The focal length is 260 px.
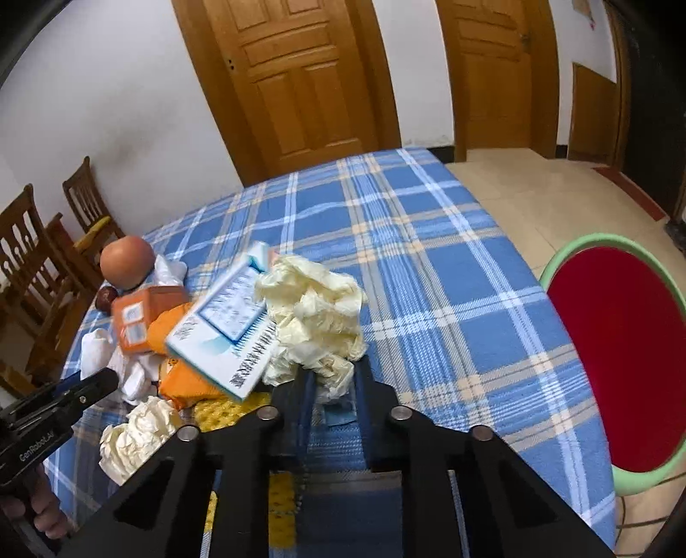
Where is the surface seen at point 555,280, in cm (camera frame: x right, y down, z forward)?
(20.3, -1.3, 18.4)

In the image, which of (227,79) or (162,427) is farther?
(227,79)

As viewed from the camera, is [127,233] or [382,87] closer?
[382,87]

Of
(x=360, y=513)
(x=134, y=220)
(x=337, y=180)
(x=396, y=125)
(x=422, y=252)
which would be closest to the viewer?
(x=360, y=513)

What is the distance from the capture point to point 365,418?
8.0cm

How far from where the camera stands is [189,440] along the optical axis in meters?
0.060

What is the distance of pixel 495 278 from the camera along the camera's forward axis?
0.156 metres

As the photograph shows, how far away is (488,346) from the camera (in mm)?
130

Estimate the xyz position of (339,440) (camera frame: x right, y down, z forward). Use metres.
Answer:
(0.001, 0.073, 0.118)

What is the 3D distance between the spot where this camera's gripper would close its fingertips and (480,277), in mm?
111

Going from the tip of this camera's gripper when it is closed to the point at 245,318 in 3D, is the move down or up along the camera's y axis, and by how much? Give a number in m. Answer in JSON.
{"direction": "up", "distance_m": 0.024}

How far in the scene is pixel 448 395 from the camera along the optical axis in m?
0.119

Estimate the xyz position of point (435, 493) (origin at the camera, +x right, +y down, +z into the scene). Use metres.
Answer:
(0.023, 0.046, 0.045)

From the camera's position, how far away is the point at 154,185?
129.2 centimetres

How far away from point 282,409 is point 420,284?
121 mm

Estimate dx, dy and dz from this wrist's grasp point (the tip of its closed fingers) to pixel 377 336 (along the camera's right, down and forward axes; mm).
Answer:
(22, -12, 23)

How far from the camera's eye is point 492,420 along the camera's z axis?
0.341ft

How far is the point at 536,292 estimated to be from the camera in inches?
5.52

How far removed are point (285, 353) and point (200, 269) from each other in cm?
18.5

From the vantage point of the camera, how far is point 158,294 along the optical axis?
150mm

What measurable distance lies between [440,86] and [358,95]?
49.8 centimetres

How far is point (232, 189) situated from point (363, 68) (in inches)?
42.93

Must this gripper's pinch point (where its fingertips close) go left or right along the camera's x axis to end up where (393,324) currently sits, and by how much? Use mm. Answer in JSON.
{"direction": "right", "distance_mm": 33}

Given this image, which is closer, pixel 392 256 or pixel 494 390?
pixel 494 390

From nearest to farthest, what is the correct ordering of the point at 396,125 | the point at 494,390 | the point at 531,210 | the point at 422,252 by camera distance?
the point at 494,390 < the point at 422,252 < the point at 531,210 < the point at 396,125

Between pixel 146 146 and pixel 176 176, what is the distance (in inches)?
11.80

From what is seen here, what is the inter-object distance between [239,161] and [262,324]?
1.537m
